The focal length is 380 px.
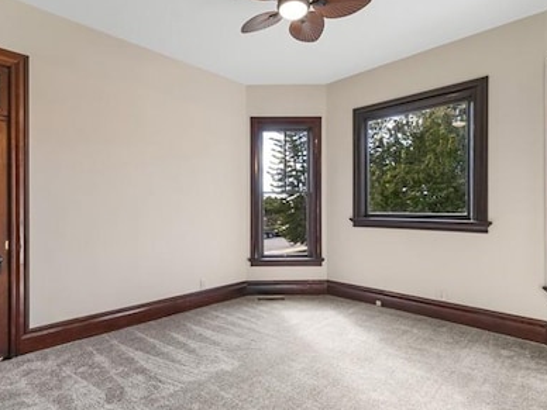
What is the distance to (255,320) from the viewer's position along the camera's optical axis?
3.91 metres

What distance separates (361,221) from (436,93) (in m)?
1.64

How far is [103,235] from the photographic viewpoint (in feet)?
11.4

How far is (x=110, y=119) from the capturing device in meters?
3.53

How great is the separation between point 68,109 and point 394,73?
135 inches

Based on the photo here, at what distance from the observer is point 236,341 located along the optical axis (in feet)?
10.8

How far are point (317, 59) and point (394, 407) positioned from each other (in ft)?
11.2

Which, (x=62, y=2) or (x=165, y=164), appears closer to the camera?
(x=62, y=2)

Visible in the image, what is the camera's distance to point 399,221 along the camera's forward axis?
14.1ft

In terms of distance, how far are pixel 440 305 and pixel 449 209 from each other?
99 centimetres

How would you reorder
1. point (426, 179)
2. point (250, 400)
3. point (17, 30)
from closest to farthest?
1. point (250, 400)
2. point (17, 30)
3. point (426, 179)

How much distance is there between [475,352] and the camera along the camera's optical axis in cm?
308

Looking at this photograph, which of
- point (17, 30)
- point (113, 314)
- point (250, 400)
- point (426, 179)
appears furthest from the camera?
point (426, 179)

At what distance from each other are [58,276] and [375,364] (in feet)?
8.80

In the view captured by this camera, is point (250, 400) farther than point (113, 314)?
No

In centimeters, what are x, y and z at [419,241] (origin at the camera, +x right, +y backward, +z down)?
(157, -414, 40)

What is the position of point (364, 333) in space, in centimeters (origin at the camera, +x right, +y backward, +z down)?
(84, -353, 119)

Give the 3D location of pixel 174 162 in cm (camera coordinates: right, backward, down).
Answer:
(-111, -413, -46)

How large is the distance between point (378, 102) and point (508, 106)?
137 cm

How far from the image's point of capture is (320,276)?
4.99 metres

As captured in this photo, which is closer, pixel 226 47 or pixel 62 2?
pixel 62 2

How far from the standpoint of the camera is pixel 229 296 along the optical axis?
4.69 meters

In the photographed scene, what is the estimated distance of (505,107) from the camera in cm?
353
